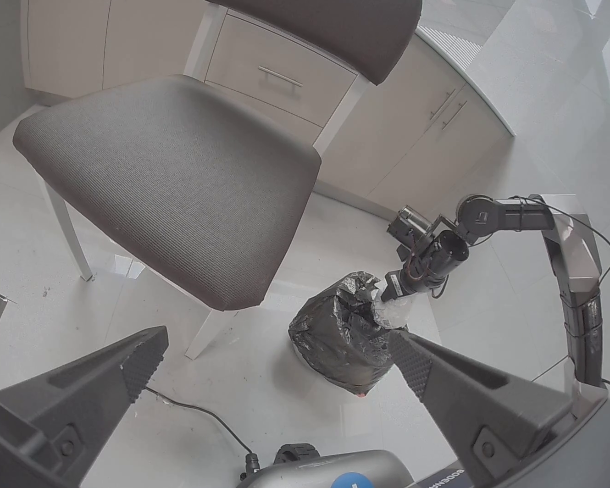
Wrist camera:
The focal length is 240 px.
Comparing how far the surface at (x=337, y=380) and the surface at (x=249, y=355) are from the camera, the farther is the surface at (x=249, y=355).
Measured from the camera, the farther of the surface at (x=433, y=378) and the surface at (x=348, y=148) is the surface at (x=348, y=148).
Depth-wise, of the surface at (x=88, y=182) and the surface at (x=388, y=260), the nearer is the surface at (x=88, y=182).
